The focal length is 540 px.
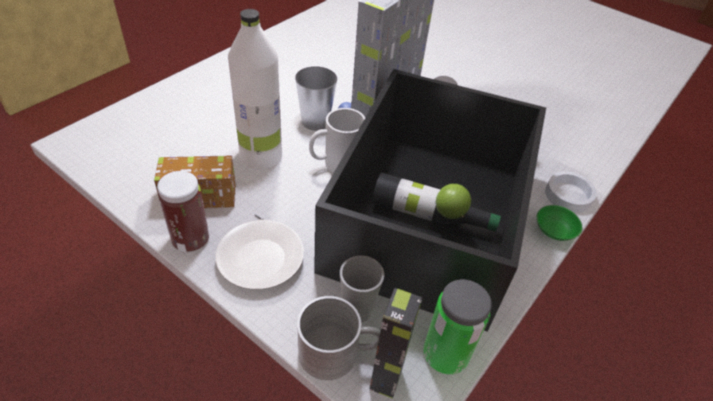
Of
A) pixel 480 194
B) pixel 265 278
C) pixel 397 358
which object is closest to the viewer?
pixel 397 358

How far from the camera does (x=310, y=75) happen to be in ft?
3.794

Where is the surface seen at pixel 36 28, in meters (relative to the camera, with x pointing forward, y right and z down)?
(2.130, -1.267, -0.682)

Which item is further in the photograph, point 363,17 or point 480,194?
point 480,194

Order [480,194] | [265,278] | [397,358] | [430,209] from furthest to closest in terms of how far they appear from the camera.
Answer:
[480,194] → [430,209] → [265,278] → [397,358]

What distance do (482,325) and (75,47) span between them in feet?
7.371

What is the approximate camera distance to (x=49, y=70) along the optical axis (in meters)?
2.259

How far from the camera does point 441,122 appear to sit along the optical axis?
1.095 meters

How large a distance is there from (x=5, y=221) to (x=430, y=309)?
1.644 metres

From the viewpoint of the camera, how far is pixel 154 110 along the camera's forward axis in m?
1.188

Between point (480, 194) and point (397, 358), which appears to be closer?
point (397, 358)

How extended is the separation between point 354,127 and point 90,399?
1.051 m

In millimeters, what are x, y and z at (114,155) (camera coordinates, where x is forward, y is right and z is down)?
(1082, -485, -90)

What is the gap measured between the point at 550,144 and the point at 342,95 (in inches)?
19.19

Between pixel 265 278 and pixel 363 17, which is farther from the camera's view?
pixel 363 17

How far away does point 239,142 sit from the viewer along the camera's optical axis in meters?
1.056

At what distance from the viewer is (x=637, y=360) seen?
5.376 feet

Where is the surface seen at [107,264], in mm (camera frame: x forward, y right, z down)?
(1752, -809, 208)

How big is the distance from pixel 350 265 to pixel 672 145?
2132 millimetres

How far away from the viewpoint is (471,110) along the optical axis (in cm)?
105.0

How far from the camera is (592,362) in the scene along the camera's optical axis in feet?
5.331

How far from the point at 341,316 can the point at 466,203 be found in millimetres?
288

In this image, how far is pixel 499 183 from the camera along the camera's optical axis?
1.097m
